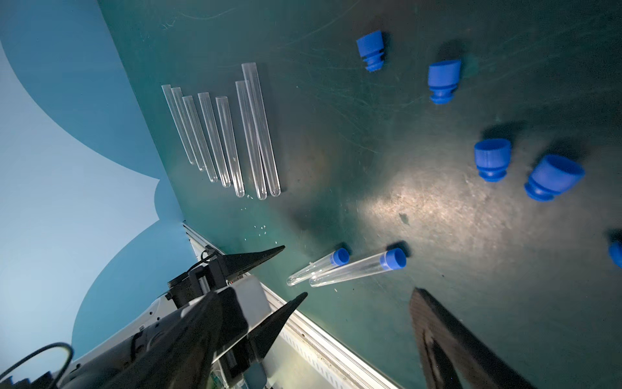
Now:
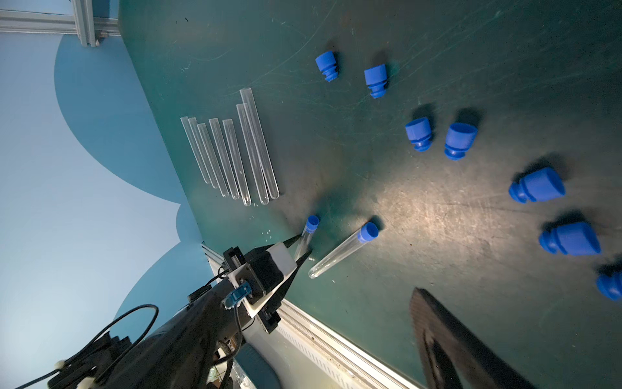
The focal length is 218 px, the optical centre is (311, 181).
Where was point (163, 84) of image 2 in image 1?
[139, 39]
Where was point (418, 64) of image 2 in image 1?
[509, 68]
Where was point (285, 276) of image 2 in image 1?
moved
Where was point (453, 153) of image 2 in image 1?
[538, 192]
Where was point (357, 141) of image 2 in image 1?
[394, 150]
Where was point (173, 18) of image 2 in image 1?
out of view
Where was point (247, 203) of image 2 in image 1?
[239, 194]
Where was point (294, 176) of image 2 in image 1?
[303, 175]
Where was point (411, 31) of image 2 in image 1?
[510, 20]
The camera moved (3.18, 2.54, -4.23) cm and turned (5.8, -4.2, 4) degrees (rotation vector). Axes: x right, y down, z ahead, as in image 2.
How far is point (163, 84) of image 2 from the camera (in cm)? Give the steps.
Match in image 1: (139, 39)
Lens distortion: small, but non-square pixels can throw off triangulation
Depth by eye ≈ 53.7 cm
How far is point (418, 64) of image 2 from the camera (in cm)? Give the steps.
Match in image 1: (509, 68)
Lens distortion: small, but non-square pixels can throw off triangulation
Depth by eye ≈ 15.1 cm
